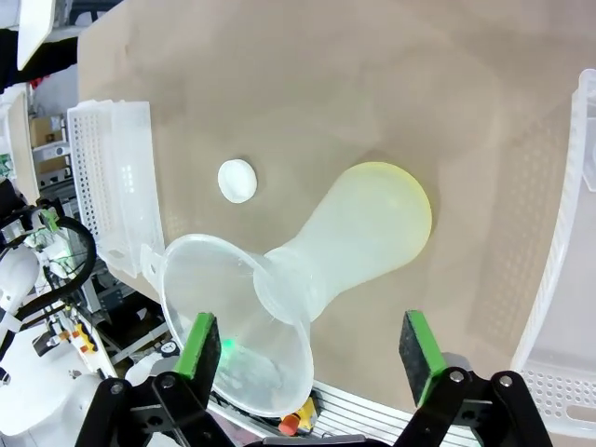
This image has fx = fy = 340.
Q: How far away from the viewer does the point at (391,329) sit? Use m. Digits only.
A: 0.359
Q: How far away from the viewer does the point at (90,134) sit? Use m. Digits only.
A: 0.544
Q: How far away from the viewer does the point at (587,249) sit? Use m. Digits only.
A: 0.219
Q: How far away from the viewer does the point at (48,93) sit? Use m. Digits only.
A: 2.831
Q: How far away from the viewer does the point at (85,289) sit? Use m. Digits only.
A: 1.459
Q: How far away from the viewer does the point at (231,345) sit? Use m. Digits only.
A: 0.183
